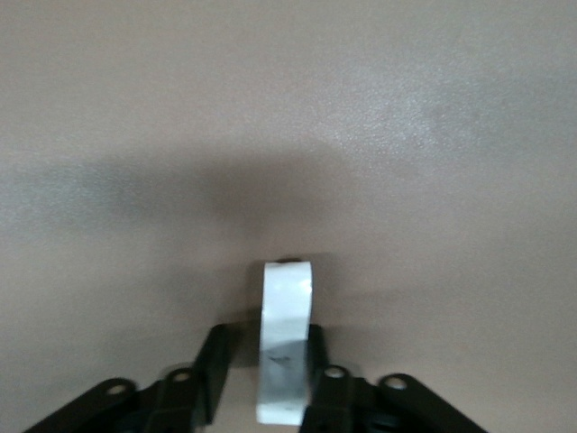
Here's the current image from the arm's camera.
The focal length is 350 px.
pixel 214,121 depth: 138 millimeters.
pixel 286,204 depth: 143 millimeters.
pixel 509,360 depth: 153 millimeters.
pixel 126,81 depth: 137 millimeters.
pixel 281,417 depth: 143 millimeters.
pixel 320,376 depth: 115 millimeters.
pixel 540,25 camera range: 130 millimeters.
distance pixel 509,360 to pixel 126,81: 200 millimeters.
